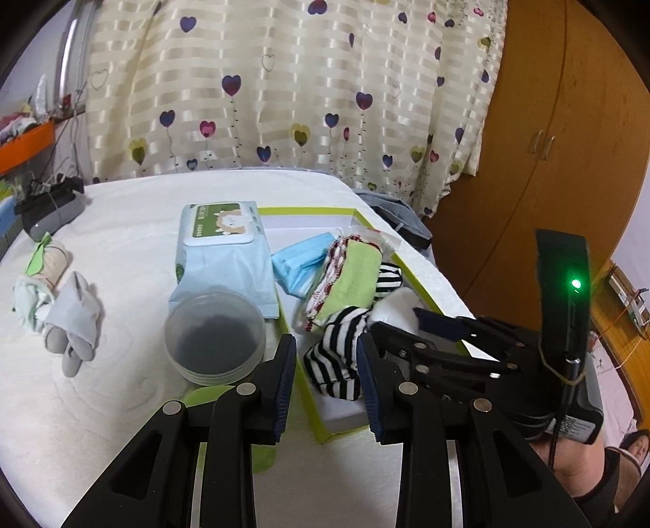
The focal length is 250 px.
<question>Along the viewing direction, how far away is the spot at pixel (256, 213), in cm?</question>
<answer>roughly 26.2 cm</answer>
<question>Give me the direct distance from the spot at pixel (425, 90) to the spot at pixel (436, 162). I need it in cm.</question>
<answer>roughly 29.1 cm</answer>
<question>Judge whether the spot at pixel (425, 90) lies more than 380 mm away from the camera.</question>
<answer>yes</answer>
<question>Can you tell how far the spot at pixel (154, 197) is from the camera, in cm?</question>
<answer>roughly 35.5 cm</answer>
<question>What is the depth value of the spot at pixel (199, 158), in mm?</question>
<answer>roughly 576 mm</answer>
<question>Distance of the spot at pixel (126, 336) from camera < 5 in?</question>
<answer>no</answer>
